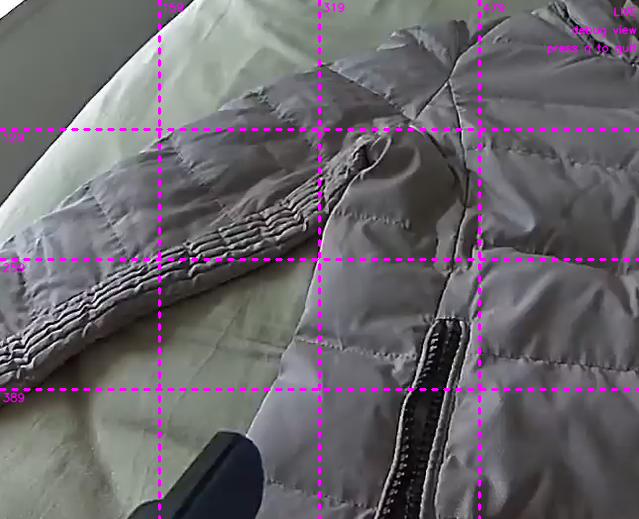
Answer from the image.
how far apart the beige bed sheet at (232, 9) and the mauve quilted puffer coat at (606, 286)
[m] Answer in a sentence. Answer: They're about 0.544 metres apart.
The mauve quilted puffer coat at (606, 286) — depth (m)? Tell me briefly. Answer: 0.266 metres or so.
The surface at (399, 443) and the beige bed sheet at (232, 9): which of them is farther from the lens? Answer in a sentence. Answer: The beige bed sheet at (232, 9) sits farther back.
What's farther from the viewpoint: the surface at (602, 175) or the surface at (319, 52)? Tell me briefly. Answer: Farther: the surface at (319, 52)
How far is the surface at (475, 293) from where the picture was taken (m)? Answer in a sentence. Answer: That's 0.283 metres.
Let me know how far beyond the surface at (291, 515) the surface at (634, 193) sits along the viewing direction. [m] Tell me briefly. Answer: Looks like 0.080 metres.
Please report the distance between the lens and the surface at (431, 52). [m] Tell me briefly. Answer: Somewhere near 0.452 metres.
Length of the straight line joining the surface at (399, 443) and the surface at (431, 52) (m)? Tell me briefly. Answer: roughly 0.323 metres
